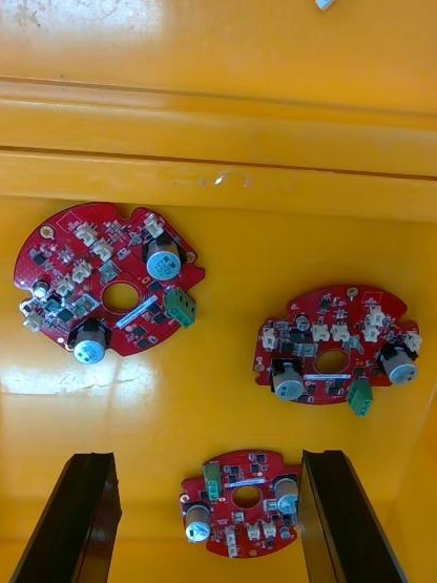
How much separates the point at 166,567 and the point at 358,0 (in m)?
0.362

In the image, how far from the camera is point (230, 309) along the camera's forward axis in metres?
0.231

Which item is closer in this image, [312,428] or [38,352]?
[38,352]

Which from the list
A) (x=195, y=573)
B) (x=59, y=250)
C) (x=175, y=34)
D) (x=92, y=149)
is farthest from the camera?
(x=195, y=573)

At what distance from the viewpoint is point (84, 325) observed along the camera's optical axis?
217mm

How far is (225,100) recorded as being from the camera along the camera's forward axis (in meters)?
0.182

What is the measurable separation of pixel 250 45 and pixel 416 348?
17.8 cm

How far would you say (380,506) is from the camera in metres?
0.314

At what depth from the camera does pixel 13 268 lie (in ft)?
0.691

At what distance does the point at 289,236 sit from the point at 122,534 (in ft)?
0.829

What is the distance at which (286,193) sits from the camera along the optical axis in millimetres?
140

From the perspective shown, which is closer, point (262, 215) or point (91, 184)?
point (91, 184)

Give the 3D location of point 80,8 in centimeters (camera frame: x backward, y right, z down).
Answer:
(-16.5, -5.8, -11.9)

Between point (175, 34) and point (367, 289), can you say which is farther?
point (367, 289)

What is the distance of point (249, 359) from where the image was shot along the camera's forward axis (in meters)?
0.247

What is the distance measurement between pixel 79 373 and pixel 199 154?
6.41 inches

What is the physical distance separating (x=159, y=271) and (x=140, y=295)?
3.1 centimetres

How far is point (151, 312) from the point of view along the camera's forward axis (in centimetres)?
22.4

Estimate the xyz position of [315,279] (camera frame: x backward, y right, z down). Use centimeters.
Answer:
(-22.7, 5.3, -0.7)

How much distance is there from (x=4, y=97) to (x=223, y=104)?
3.48 inches

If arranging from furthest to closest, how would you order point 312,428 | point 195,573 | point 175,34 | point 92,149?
point 195,573, point 312,428, point 175,34, point 92,149

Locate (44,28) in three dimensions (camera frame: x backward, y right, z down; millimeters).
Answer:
(-167, -74, -112)

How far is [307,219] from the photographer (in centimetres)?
21.1
